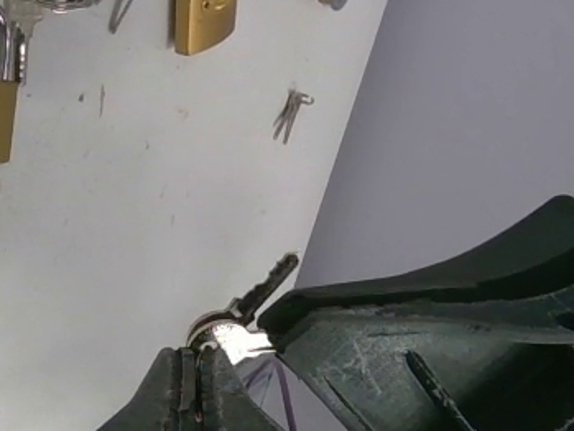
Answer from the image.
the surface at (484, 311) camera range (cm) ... 17.3
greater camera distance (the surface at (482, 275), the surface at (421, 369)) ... surface at (482, 275)
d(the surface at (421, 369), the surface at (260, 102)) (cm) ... 35.9
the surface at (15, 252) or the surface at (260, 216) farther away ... surface at (260, 216)
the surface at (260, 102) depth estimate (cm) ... 49.9
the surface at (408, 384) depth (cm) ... 16.7
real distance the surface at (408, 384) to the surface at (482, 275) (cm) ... 4.5
